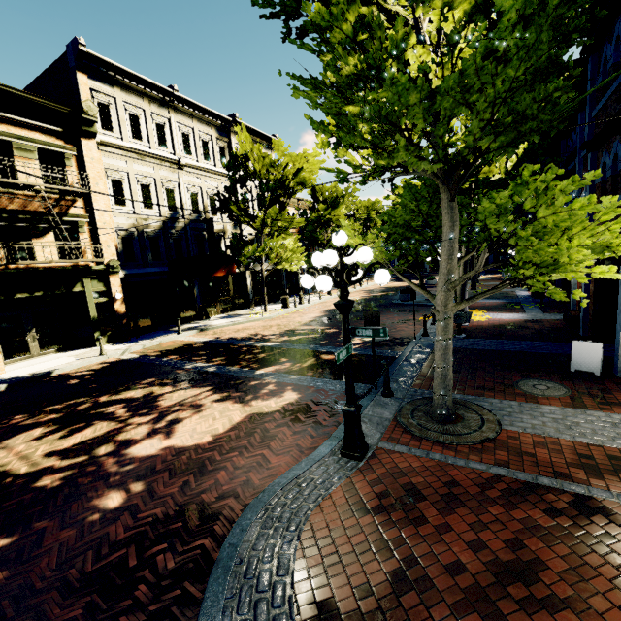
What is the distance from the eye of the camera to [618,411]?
5.88m

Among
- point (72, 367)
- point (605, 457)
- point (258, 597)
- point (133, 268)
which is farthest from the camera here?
point (133, 268)

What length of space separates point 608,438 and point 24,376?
1674cm

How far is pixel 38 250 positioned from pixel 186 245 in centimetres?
815

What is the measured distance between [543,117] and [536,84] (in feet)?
1.68

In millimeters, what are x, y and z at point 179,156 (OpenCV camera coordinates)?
(-8321, -9806, 19797)

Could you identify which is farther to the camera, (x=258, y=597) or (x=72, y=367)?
(x=72, y=367)

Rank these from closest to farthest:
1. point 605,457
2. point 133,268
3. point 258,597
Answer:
1. point 258,597
2. point 605,457
3. point 133,268

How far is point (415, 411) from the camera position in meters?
6.46

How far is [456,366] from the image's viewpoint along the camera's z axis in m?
8.87

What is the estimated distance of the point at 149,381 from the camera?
10141mm

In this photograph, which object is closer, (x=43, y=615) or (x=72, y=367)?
(x=43, y=615)

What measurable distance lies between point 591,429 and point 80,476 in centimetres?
903

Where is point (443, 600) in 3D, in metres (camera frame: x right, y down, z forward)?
(1.29, 2.80, 3.00)

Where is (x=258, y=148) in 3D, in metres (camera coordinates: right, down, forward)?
(-3.03, -9.44, 18.14)

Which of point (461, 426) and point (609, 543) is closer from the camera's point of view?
point (609, 543)

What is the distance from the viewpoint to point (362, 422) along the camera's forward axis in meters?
6.25

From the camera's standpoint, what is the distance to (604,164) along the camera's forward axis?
9.16 metres

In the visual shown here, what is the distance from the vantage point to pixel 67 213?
14.1 meters

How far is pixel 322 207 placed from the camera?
88.2ft

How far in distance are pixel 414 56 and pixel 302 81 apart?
1.79m

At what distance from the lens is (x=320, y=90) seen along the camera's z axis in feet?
17.4

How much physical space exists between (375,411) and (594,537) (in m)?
3.64
